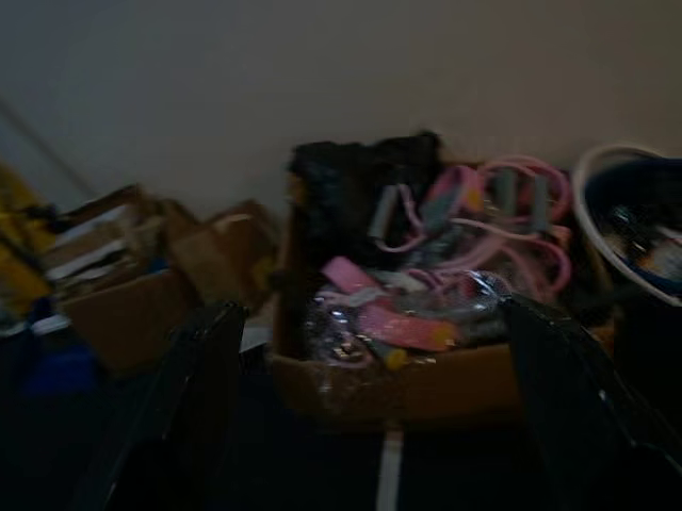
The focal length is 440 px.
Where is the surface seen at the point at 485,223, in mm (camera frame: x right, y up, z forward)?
(211, 48, 650)

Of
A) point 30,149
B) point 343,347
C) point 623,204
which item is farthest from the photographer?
point 30,149

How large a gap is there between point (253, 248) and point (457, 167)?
466 mm

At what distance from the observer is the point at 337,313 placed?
0.603m

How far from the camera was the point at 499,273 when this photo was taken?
2.019 feet

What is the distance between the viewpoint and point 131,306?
91.4cm

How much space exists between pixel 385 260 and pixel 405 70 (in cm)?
32.1

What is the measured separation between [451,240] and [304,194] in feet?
0.954

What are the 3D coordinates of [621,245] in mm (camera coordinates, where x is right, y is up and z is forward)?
(466, 16, 726)

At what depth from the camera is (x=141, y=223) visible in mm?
929

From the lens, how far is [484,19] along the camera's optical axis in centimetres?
64.9

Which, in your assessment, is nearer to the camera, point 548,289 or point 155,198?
point 548,289

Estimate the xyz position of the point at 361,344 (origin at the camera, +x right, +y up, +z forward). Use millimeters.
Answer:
(22, -118, 570)

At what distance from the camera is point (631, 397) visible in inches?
2.65

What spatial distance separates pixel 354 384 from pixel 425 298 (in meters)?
0.158

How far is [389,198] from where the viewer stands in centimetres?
73.0

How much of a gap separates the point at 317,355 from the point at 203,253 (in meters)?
0.396

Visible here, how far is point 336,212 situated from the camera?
74.1 centimetres

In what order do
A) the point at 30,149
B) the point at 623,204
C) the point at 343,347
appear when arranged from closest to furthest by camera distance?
the point at 343,347 → the point at 623,204 → the point at 30,149

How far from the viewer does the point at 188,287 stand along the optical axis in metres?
0.923

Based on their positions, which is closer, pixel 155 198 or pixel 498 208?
pixel 498 208

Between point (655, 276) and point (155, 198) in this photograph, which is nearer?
point (655, 276)

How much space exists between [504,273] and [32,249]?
1.094 metres
